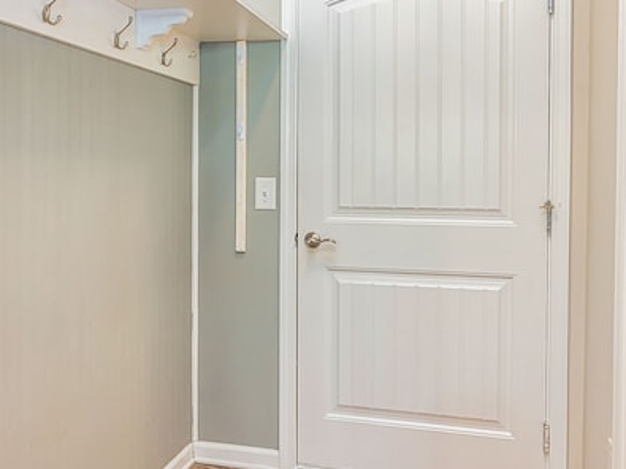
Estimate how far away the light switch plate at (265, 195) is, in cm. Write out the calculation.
Edge pixels: (265, 176), (265, 210)
True span: about 13.4 cm
Span in the image = 210 - 176 = 34 px
Focal length: about 580 px
Depth = focal length * true span / span in the image = 580 * 13.4 / 34 = 228.6 cm
